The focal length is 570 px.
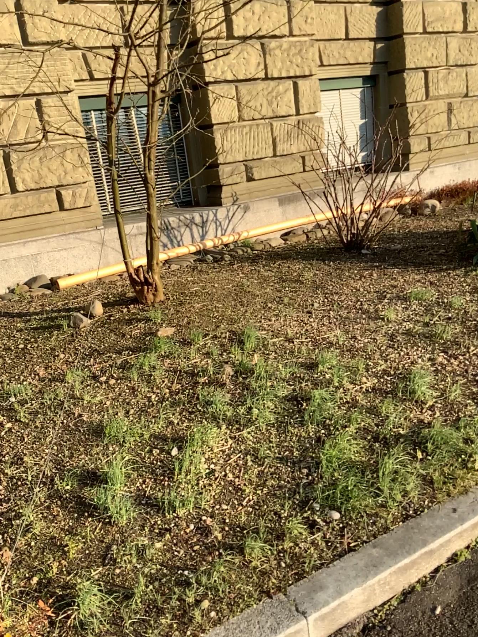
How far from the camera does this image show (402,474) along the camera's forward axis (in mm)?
2358

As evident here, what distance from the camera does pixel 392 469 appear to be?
2.40 meters

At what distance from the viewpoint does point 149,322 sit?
4.38 meters

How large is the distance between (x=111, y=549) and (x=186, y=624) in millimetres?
451

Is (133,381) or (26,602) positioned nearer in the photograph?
(26,602)

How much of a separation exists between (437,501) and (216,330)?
7.19 feet

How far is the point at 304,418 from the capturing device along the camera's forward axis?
113 inches

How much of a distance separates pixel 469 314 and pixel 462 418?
61.5 inches

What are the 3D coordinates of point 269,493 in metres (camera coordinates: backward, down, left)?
(-2.39, 0.74, -0.13)

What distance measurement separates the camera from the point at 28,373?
12.3 feet

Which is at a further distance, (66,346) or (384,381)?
(66,346)

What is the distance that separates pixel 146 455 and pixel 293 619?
112cm

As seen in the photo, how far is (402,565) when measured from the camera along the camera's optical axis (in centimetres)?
195

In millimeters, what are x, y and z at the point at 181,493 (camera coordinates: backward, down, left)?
(-2404, 741, 244)

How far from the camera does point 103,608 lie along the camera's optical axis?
6.02 ft

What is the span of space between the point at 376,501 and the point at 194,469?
0.81m

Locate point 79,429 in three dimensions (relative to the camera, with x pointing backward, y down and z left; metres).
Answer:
(-2.93, 0.57, 0.82)

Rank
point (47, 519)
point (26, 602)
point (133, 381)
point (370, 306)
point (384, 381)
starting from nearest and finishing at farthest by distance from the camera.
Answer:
point (26, 602)
point (47, 519)
point (384, 381)
point (133, 381)
point (370, 306)

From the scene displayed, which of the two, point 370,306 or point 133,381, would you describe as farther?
point 370,306

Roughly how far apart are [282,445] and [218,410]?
0.46 metres

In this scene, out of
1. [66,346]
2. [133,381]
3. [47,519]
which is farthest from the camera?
[66,346]

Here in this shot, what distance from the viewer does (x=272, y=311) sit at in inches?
175

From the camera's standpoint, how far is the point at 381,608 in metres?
1.91
